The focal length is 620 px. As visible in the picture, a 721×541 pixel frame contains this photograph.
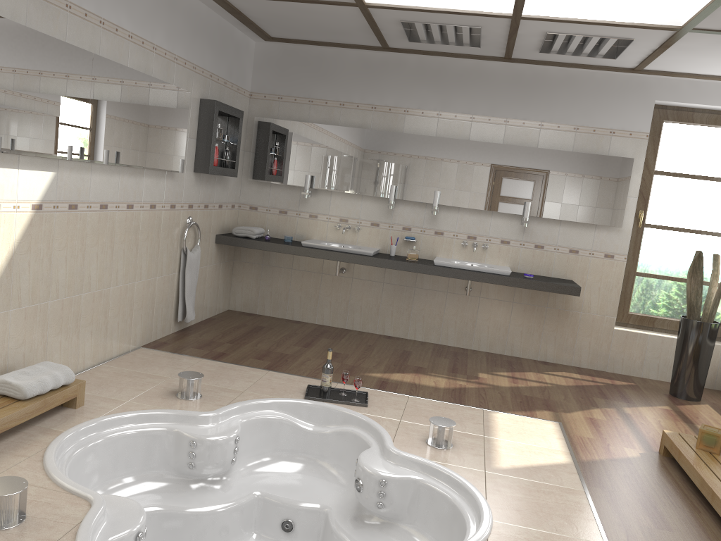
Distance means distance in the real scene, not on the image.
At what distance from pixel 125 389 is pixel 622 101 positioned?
15.0 feet

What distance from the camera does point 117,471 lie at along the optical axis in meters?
3.25

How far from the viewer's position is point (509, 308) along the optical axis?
18.9ft

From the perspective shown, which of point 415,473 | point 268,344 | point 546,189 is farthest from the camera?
point 546,189

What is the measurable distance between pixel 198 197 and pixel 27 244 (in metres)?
2.03

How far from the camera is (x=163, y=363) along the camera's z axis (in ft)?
14.0

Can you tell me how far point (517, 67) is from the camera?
5525 mm

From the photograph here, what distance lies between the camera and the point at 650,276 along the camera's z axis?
566 centimetres

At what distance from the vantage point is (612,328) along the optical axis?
5599 mm

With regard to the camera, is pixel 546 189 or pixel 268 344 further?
pixel 546 189

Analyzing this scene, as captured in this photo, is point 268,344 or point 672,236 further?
point 672,236

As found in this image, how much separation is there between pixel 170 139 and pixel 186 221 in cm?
82

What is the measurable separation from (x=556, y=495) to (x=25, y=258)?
295cm

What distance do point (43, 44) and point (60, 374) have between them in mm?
1651

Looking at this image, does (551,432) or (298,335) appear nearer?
(551,432)

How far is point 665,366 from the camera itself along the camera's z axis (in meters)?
5.55

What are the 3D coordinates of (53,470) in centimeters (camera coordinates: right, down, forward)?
(-129, 84, 261)

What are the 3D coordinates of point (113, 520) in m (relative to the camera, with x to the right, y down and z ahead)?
(-0.96, 0.97, 2.43)

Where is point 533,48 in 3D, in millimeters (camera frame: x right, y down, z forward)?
(1359, -1741, 4909)

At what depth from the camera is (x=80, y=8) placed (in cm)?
342

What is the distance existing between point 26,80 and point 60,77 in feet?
0.84

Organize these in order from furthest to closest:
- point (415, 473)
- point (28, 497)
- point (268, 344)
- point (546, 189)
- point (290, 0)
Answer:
1. point (546, 189)
2. point (268, 344)
3. point (290, 0)
4. point (415, 473)
5. point (28, 497)

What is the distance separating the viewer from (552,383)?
502 cm
